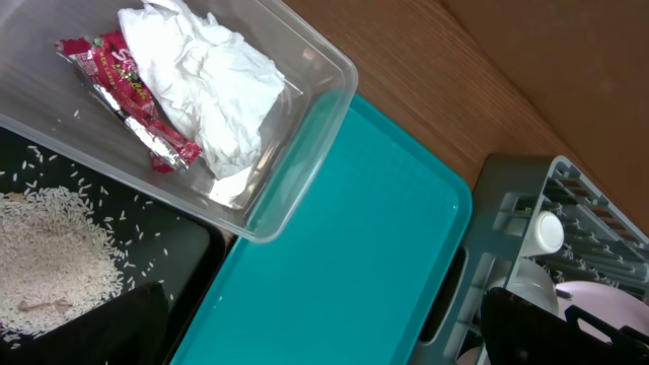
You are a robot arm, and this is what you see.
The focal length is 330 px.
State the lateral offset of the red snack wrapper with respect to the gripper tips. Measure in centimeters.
Left by 19 cm
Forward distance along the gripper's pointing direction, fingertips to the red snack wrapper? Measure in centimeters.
22 cm
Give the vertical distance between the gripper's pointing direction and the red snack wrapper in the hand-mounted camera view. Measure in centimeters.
Up by 5 cm
